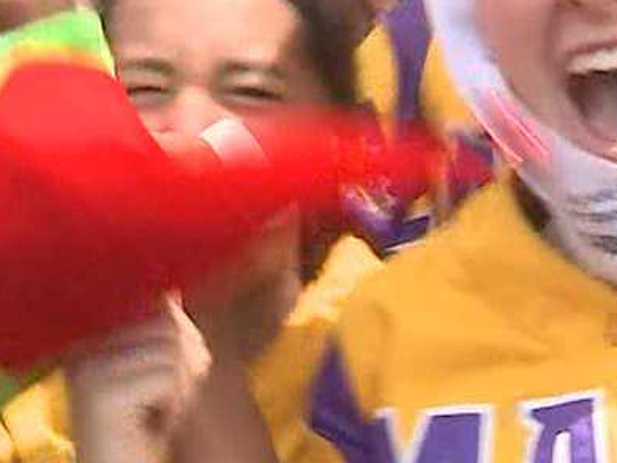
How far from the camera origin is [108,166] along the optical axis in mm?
1301

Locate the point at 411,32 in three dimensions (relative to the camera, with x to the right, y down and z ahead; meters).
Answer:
(0.11, -0.22, 2.28)

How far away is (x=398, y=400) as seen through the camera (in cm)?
165

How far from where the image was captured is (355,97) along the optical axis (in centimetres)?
200

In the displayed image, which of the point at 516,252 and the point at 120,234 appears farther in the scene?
the point at 516,252

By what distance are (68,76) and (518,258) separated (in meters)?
0.47

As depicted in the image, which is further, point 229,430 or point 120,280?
point 229,430

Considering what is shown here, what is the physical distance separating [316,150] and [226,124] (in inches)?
4.1

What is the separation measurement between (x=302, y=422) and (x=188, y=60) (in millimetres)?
338

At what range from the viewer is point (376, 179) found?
5.42 ft

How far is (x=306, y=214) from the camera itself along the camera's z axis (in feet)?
5.31

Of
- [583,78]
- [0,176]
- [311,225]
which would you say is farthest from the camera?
[311,225]

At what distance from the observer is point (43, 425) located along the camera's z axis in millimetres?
1907

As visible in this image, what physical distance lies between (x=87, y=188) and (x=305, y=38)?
2.17 feet

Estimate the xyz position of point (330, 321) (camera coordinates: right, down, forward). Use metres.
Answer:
(0.02, 0.08, 1.90)

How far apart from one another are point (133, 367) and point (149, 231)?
19 cm

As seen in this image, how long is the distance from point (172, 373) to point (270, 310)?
39cm

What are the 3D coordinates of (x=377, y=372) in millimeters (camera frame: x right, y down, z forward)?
(54, 111, 1667)

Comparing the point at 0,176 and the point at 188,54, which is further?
the point at 188,54

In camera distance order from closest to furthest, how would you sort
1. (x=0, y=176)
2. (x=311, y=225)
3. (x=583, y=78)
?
1. (x=0, y=176)
2. (x=583, y=78)
3. (x=311, y=225)

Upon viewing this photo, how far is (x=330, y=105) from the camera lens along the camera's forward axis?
192 centimetres

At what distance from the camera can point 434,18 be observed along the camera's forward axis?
1640 millimetres

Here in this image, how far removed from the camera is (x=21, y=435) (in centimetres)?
191
